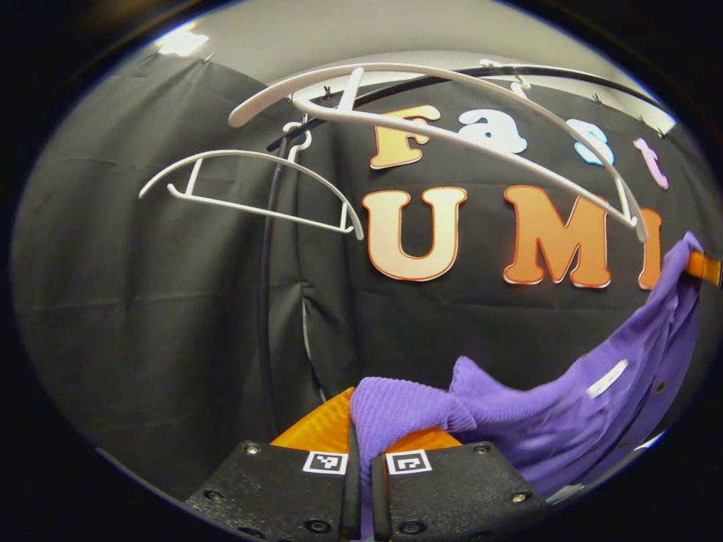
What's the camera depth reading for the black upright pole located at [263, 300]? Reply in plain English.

The black upright pole located at [263, 300] is at a depth of 30.7 centimetres.

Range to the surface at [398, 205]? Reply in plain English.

The surface at [398, 205] has a depth from the camera of 67.9 centimetres.

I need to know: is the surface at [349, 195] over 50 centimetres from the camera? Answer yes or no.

yes

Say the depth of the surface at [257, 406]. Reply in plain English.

The surface at [257, 406] has a depth from the camera of 55.3 centimetres.

